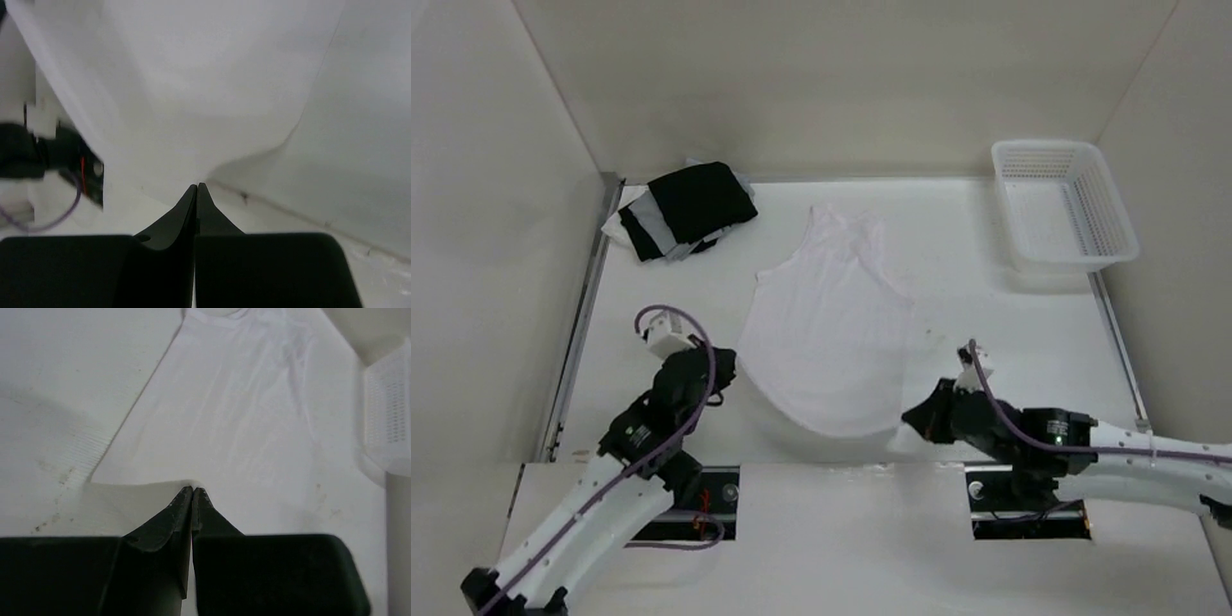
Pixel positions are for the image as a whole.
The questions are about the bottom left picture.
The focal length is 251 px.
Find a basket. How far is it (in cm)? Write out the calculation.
Location: (388, 417)
Opposite edges: (387, 354), (387, 471)
Size in pixels = 471 - 354 = 117 px
Physical size: about 31.6 cm
Distance = focal length * physical size / size in pixels = 251 * 31.6 / 117 = 67.8 cm
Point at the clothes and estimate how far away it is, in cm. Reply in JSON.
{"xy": [244, 404], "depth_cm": 37.1}
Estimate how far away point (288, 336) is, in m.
0.458
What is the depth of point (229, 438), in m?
0.348
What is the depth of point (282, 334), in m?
0.446
